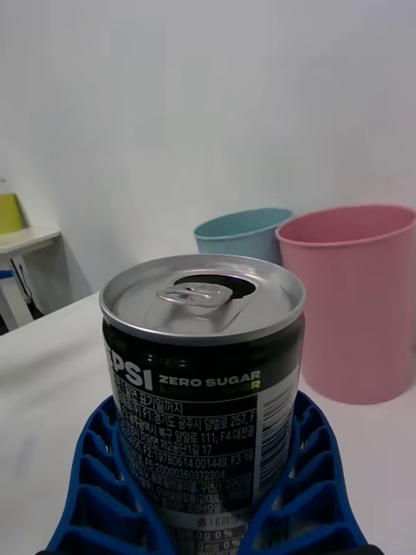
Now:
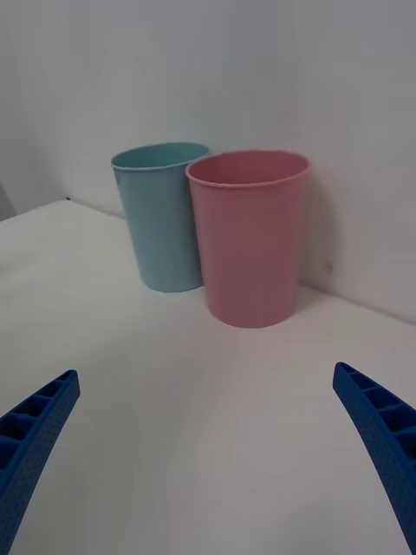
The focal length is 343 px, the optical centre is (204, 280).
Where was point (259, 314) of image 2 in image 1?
[372, 389]
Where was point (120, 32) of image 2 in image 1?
[198, 117]
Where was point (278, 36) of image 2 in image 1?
[364, 94]
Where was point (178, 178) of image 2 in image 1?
[266, 242]
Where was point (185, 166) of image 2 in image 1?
[272, 230]
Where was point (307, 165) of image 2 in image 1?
[413, 217]
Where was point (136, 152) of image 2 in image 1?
[217, 221]
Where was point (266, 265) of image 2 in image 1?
[379, 331]
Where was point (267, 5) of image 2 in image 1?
[349, 69]
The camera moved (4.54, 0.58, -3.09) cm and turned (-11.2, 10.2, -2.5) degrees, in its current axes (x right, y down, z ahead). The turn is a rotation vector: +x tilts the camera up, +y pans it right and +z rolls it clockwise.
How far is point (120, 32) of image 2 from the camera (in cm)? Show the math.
In image 1: (198, 117)
Lens distortion: too large to triangulate
Estimated depth ≈ 61.9 cm
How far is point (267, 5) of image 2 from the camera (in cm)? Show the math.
In image 1: (349, 69)
Lens distortion: too large to triangulate
Estimated depth ≈ 42.9 cm
